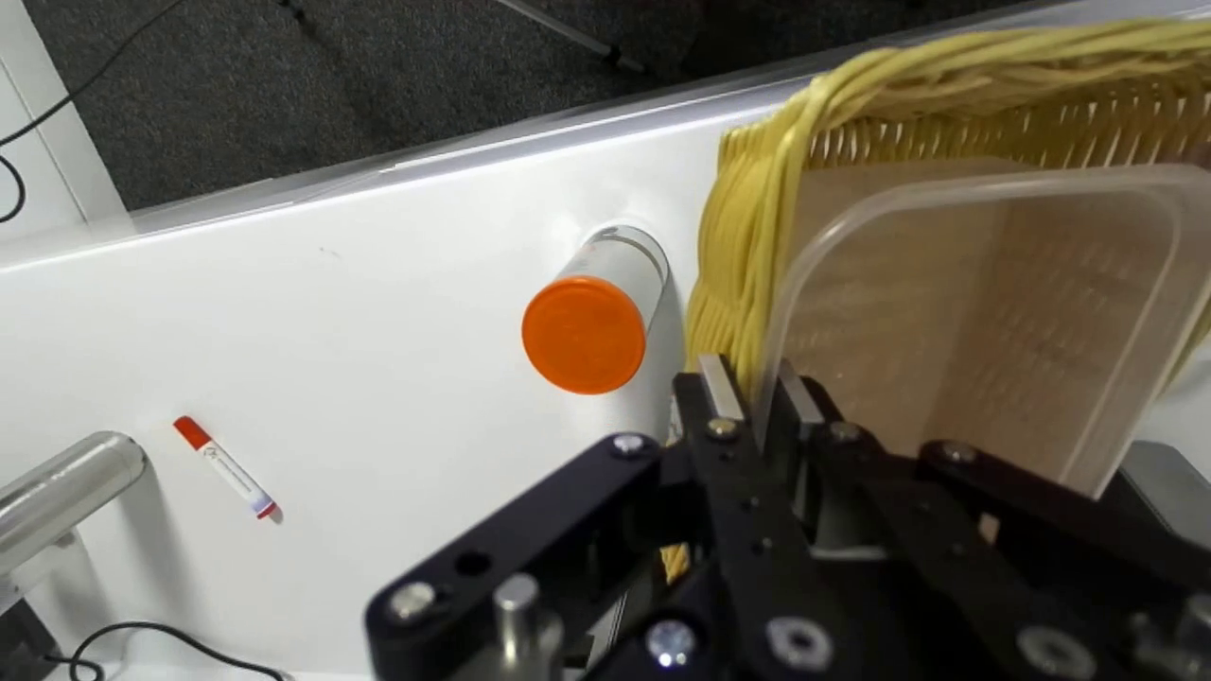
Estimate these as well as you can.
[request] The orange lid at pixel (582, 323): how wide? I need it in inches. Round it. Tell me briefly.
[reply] The orange lid at pixel (582, 323) measures 3 inches across.
